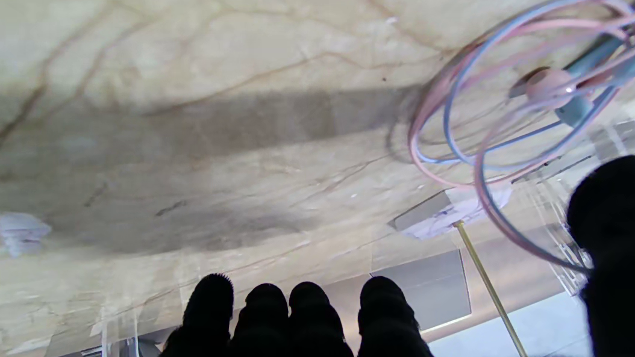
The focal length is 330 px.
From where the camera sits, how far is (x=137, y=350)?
18.21 inches

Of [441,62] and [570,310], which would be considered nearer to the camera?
[441,62]

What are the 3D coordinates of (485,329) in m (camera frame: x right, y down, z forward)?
(0.306, 0.276, 0.608)

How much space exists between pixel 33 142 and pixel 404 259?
0.486 m

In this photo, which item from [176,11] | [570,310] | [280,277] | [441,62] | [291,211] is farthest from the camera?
[570,310]

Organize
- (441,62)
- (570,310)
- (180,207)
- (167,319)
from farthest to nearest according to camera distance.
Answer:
(570,310)
(167,319)
(180,207)
(441,62)

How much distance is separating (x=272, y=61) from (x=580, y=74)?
121 mm

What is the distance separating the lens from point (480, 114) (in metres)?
0.147

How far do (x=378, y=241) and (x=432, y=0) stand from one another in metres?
0.267

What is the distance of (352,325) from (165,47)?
53.7 cm

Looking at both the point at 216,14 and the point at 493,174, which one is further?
the point at 493,174

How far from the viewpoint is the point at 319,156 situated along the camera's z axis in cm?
13.6

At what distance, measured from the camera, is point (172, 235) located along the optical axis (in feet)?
0.538

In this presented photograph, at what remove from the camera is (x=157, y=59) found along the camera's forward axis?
0.240ft

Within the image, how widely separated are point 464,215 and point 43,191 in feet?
0.838

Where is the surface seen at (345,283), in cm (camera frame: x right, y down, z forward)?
(4.6, 17.6, 55.2)

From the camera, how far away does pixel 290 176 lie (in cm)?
14.4

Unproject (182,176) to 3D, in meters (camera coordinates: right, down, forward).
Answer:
(-0.049, -0.001, 0.119)

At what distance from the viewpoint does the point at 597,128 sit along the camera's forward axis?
216 millimetres

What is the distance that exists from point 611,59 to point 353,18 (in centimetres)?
11.4

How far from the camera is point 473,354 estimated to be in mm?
583

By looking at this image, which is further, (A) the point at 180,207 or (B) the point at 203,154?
(A) the point at 180,207

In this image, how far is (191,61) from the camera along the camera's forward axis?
0.077m
